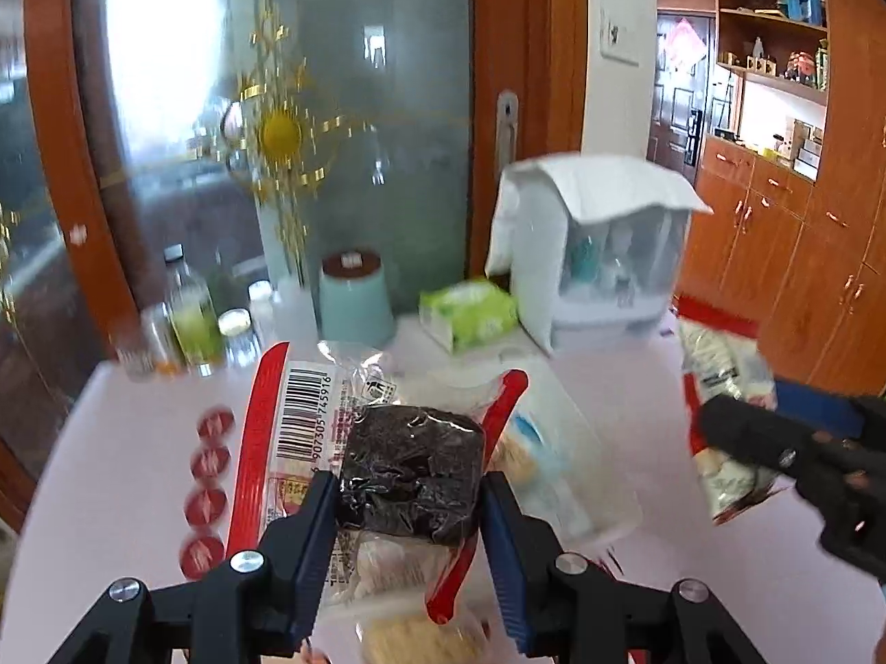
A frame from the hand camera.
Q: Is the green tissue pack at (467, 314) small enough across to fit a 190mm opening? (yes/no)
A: yes
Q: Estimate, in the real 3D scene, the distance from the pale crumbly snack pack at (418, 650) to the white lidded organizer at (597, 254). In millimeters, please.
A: 543mm
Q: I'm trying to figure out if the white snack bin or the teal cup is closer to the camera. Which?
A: the white snack bin
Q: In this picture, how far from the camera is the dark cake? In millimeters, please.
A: 118mm
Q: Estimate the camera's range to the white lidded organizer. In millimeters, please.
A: 545mm
